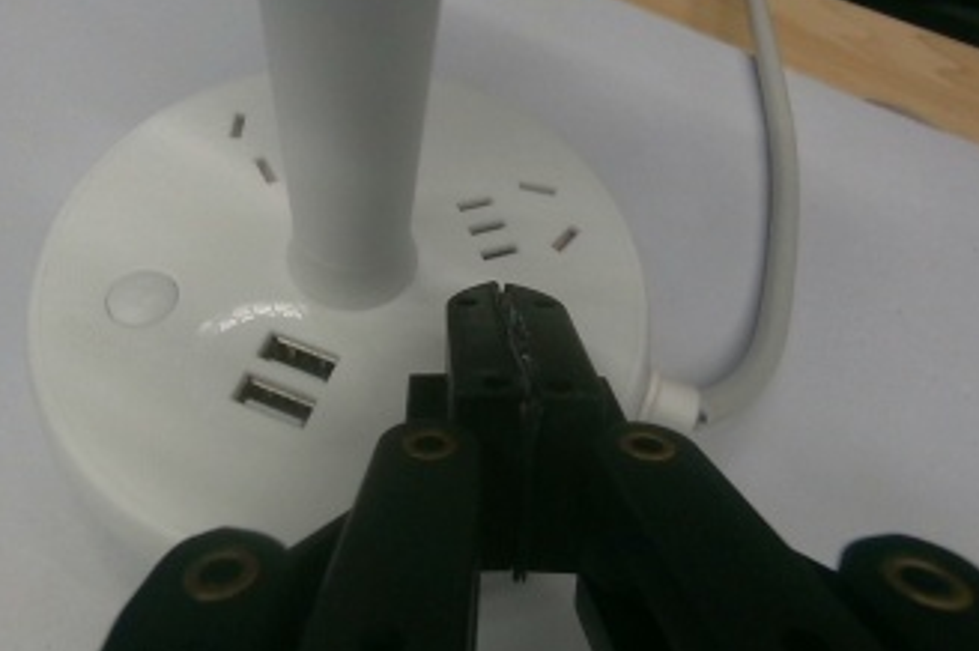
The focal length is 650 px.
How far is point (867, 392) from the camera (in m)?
0.155
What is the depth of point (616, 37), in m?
0.218
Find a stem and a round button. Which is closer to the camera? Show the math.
Stem: at (353, 117), depth ≈ 8.5 cm
Round button: at (141, 294), depth ≈ 11.6 cm
Compare the depths: 8.5 < 11.6
Closer: stem
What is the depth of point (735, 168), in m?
0.190
